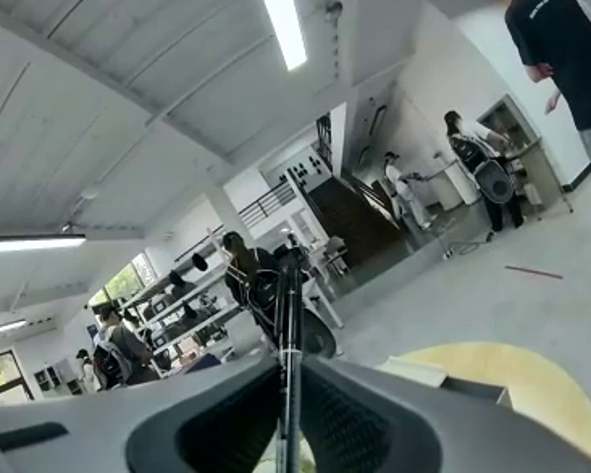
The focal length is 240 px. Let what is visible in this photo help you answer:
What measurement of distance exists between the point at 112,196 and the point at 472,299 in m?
3.98

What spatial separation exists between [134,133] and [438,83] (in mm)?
4000

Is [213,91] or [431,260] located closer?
[213,91]

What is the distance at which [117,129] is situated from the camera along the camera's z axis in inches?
70.58

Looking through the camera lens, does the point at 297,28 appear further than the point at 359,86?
No

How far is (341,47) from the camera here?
7.814 feet

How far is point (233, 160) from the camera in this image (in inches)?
133.07

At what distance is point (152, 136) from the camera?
2.17 m

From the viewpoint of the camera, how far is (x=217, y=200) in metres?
3.45

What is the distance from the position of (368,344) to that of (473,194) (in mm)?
2952

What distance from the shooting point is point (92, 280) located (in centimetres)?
373.8

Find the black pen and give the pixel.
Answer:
[286, 318]

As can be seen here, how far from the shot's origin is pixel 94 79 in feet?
3.69

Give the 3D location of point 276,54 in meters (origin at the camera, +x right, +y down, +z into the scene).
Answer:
(-0.181, -1.860, 2.118)

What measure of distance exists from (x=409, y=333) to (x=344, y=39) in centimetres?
307.5

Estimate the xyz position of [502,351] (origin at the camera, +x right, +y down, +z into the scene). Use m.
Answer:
(0.394, 0.215, 0.348)

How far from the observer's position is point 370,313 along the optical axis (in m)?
2.96

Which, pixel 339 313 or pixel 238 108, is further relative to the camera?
pixel 339 313
